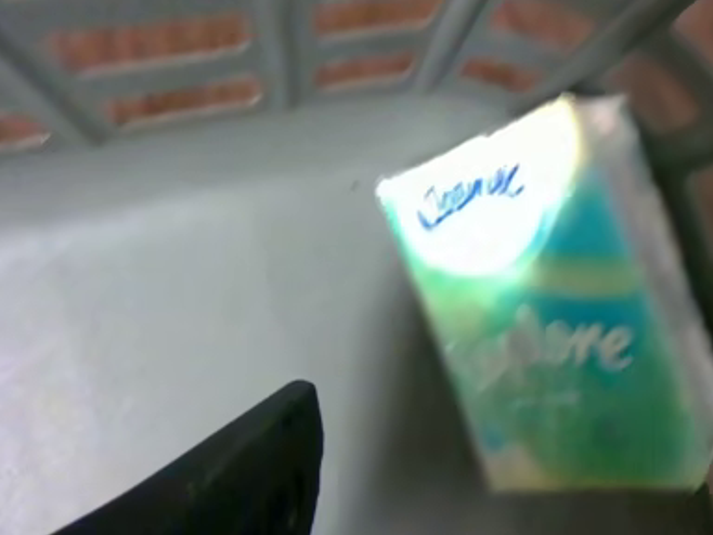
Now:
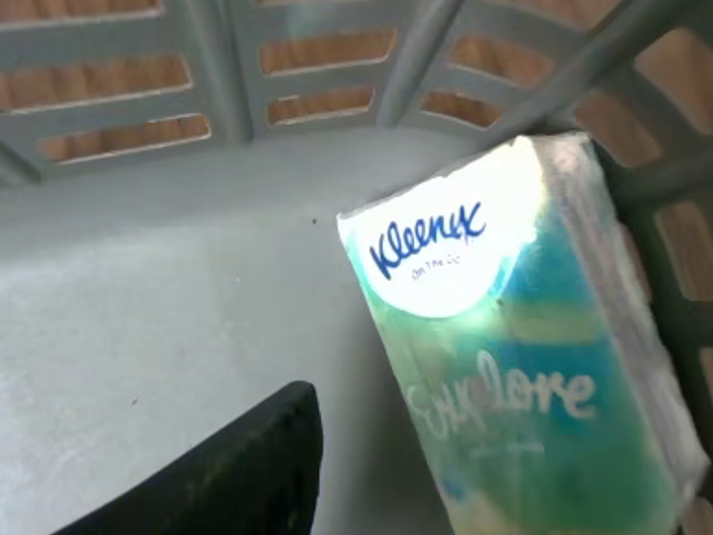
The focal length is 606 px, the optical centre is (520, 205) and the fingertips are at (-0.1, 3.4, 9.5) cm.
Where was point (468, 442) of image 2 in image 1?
[507, 394]
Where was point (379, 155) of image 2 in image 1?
[417, 121]
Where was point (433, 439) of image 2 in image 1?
[473, 392]
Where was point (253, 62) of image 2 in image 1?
[307, 24]
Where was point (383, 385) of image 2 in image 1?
[420, 345]
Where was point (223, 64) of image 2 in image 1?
[280, 25]
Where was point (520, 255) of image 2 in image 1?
[559, 212]
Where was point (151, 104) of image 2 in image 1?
[210, 66]
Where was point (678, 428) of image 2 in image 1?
[708, 382]
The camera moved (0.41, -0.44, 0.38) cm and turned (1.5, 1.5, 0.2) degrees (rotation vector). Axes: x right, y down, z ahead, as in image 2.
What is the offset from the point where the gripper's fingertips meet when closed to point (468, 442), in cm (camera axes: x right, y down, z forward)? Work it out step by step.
Match in image 1: (507, 394)
Lens distortion: small
With the camera's turn undone = (507, 394) rotated by (-1.5, -1.5, -0.2) degrees = (492, 412)
Parallax in y = 412 - 442 = -30 px
Pixels from centre = 412 - 205 = 207 px
Depth = (focal length * move down - pixels from centre * move ahead) / parallax = (606 * (-0.44) - 207 * 0.38) / (-30) = (-266.64 - 78.66) / (-30) = -345.3 / (-30) = 11.5 cm
Right of the camera = (x - centre x) * depth / focal length = (468 - 520) * 11.5 / 606 = -1.0 cm
Down from the camera = (y - centre y) * depth / focal length = (442 - 205) * 11.5 / 606 = 4.5 cm
From the fingertips = (right, down, depth) - fingertips = (-1.0, 4.5, 11.5) - (-0.1, 3.4, 9.5) = (-0.9, 1.1, 2.0) cm
If I closed now, would that point be between the fingertips? no
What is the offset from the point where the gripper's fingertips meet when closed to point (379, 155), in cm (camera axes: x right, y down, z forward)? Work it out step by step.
Match in image 1: (417, 121)
Lens distortion: small
With the camera's turn undone = (417, 121) rotated by (-1.5, -1.5, -0.2) degrees = (401, 137)
Parallax in x = 401 - 379 = 22 px
Pixels from centre = 401 - 520 = -119 px
Depth = (focal length * move right - pixels from centre * move ahead) / parallax = (606 * 0.41 - (-119) * 0.38) / 22 = (248.46 - (-45.22)) / 22 = 293.68 / 22 = 13.3 cm
Right of the camera = (x - centre x) * depth / focal length = (379 - 520) * 13.3 / 606 = -3.1 cm
Down from the camera = (y - centre y) * depth / focal length = (155 - 205) * 13.3 / 606 = -1.1 cm
From the fingertips = (right, down, depth) - fingertips = (-3.1, -1.1, 13.3) - (-0.1, 3.4, 9.5) = (-3.0, -4.5, 3.8) cm
If I closed now, would that point be between the fingertips? no
